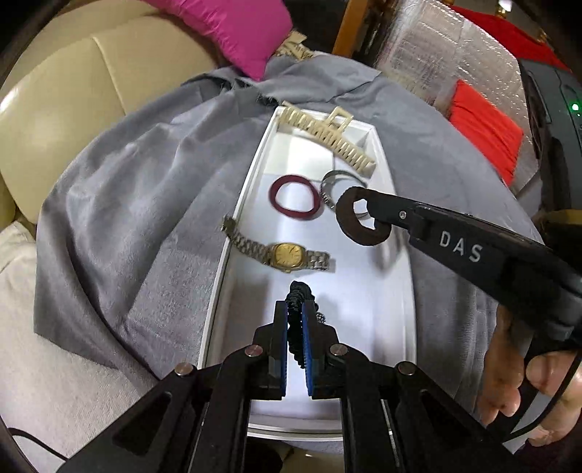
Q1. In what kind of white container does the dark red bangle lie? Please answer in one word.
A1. Tray

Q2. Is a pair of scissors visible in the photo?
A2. No, there is no pair of scissors visible.

Q3. Say the depth of the white tray near (402, 255). Round it.
A3. roughly 0.16 meters

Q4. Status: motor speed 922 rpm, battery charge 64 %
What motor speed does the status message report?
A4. The reported motor speed is 922 rpm.

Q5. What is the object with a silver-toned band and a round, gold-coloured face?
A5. A wristwatch

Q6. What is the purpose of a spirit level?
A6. A spirit level is used to check whether a surface is horizontal or vertical.

